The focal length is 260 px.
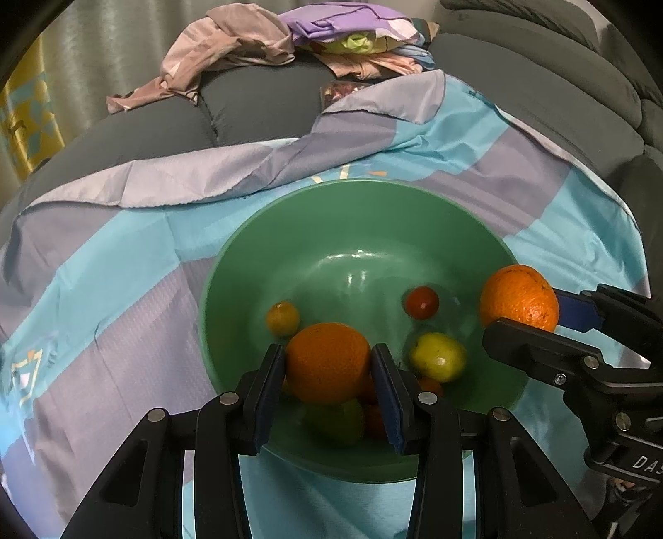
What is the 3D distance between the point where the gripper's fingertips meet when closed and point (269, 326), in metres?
0.077

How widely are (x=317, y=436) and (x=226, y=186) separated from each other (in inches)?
12.43

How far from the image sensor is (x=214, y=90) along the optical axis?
326 millimetres

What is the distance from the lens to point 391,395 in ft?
0.266

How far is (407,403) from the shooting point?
0.075 meters

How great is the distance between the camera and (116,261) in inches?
10.56

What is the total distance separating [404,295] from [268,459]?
16.7cm

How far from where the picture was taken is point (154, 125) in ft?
0.961

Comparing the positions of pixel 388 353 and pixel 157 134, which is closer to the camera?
pixel 388 353

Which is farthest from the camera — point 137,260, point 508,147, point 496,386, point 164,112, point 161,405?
point 508,147

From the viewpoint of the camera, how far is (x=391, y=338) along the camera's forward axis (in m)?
0.195

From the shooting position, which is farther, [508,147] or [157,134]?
[508,147]

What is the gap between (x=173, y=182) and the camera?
303 millimetres

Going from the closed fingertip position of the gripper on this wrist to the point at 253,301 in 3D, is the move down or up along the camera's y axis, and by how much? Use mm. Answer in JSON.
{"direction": "up", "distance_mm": 22}

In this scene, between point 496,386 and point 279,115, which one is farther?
point 279,115

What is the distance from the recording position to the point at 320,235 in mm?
214

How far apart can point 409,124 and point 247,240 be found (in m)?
0.425

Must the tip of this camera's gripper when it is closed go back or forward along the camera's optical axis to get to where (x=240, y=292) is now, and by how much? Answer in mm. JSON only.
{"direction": "forward", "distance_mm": 42}

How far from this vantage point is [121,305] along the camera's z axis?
8.85 inches

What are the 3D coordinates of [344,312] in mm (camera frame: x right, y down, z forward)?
(11, 23, 209)

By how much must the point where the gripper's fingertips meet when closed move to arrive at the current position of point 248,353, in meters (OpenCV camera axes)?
(-0.056, 0.012, 0.033)

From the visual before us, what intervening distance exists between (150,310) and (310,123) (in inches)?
17.07

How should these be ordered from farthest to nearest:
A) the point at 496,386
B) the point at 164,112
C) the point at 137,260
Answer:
the point at 164,112, the point at 137,260, the point at 496,386

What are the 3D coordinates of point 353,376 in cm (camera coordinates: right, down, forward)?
(1.0, 4.0, 10.7)

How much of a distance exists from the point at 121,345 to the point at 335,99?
0.498 metres

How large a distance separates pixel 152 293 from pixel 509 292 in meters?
0.266

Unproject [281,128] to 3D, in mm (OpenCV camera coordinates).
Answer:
(-92, -291, 409)
